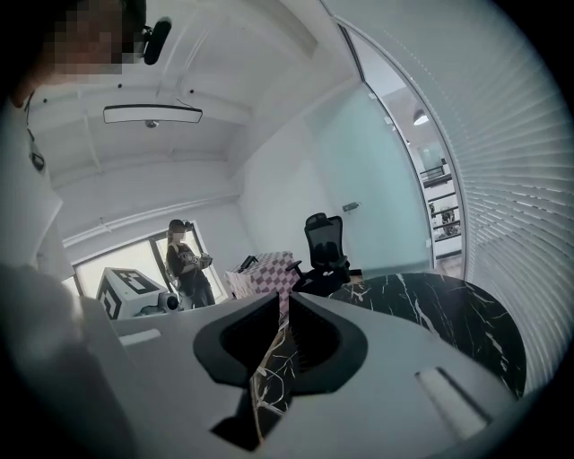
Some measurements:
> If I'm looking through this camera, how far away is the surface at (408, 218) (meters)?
1.199
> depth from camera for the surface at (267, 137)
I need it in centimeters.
207.2
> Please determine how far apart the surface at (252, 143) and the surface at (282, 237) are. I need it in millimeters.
1889
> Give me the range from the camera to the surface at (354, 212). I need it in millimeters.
1569
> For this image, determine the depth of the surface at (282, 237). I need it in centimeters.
243.8
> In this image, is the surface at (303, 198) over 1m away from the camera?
Yes
